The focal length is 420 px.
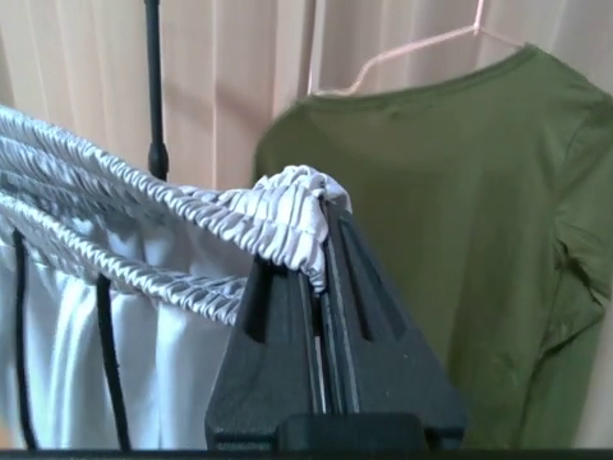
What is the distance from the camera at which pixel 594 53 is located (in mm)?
510

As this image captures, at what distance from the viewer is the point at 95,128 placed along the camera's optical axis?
85.9cm

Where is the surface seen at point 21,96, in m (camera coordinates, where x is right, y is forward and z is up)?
(-0.666, 0.921, 0.312)

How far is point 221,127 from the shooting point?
729mm

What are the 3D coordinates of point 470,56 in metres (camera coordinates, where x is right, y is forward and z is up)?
(0.215, 0.560, 0.228)

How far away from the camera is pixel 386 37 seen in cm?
58.4

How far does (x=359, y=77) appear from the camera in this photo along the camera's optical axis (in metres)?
0.605

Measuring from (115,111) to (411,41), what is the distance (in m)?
0.581

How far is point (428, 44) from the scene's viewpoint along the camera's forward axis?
0.563 meters

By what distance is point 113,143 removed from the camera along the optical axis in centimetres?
86.8

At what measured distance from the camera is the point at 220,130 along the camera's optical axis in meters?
0.733

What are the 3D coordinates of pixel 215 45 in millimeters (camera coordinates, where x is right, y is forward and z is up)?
(-151, 675, 304)

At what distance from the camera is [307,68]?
0.635 meters

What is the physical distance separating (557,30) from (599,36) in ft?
0.145

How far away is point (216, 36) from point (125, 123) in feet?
0.926

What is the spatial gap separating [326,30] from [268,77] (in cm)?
11.5

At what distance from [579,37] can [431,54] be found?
0.548 ft
